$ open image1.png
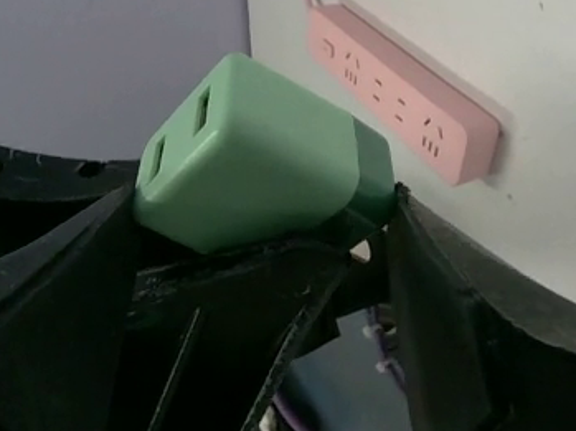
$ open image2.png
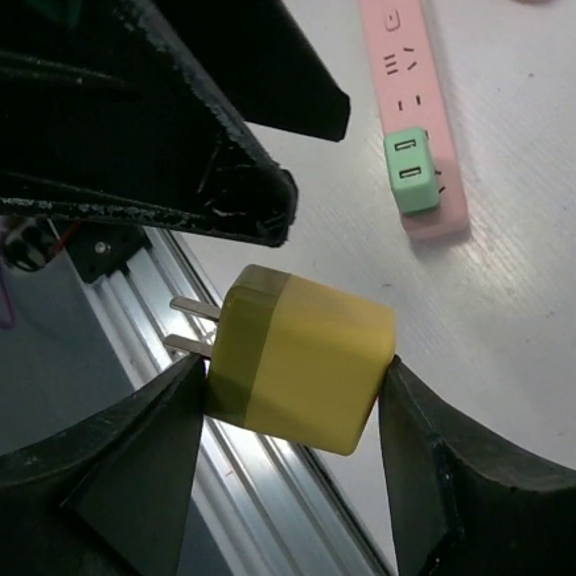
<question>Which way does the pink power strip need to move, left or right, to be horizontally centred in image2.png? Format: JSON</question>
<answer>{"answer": "left"}</answer>
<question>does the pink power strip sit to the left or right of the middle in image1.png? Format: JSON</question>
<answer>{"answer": "right"}</answer>
